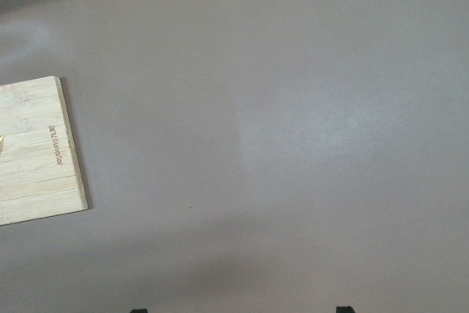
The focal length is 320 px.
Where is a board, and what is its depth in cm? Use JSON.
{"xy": [41, 179], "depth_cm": 54.5}
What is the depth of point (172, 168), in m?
0.56
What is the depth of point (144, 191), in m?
0.57
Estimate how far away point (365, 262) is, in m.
0.57
